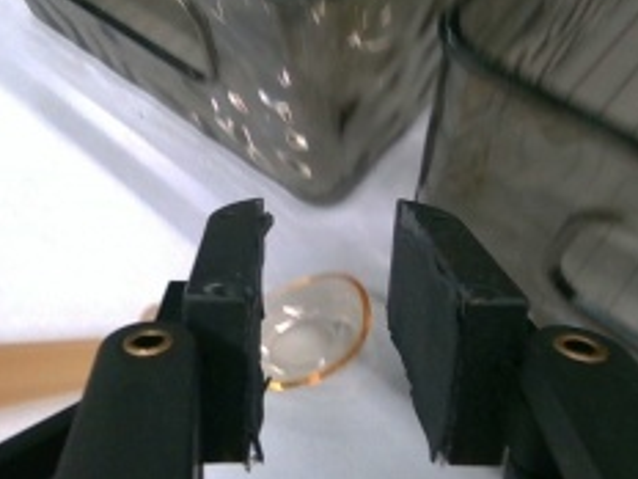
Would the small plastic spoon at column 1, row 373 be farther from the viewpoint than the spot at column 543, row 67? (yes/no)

No.

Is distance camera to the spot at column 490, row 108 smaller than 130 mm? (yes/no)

Yes.

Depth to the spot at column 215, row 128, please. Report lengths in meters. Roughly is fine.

0.17 m.

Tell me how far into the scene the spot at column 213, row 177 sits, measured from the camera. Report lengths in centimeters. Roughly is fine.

18 cm.

